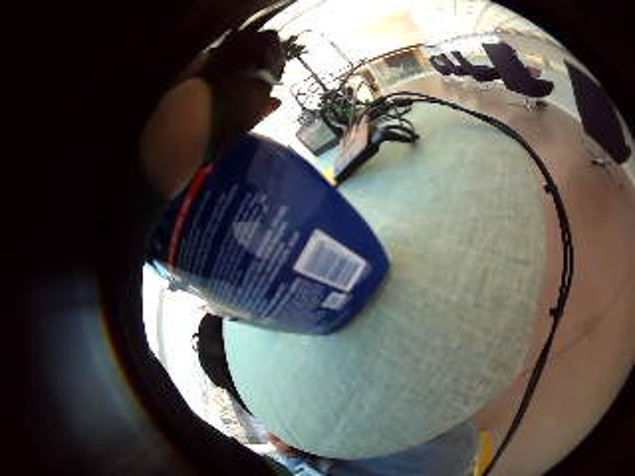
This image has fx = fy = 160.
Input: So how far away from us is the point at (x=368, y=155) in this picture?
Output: 17.1 centimetres
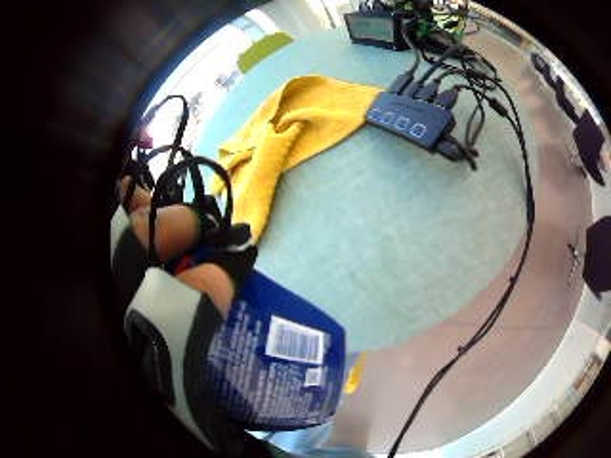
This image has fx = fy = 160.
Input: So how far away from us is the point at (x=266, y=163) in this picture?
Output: 15.0 centimetres
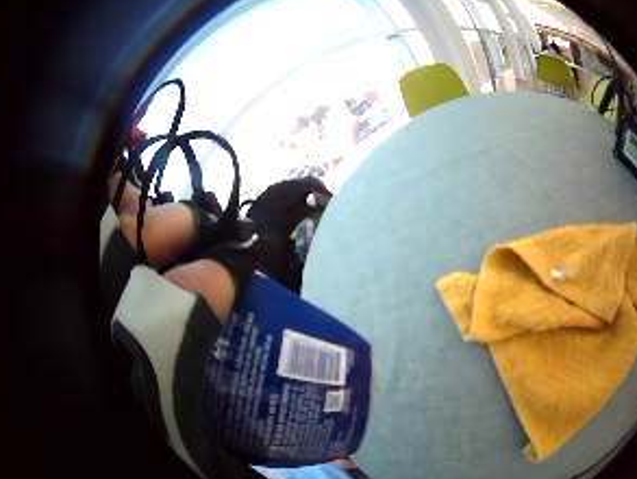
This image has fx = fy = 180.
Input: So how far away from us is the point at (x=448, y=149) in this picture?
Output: 25.8 centimetres
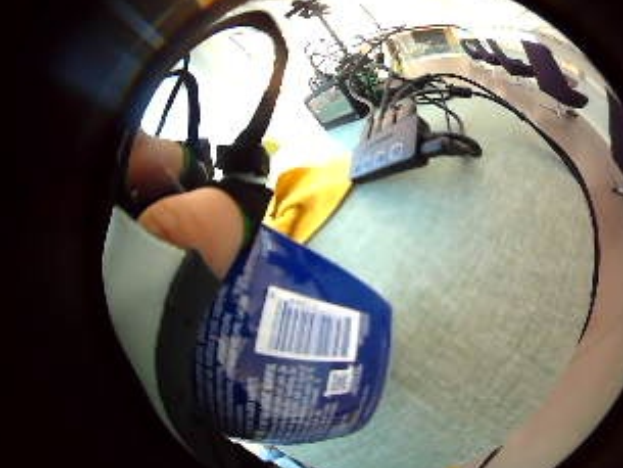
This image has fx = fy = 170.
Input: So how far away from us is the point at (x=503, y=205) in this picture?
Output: 6.0 centimetres
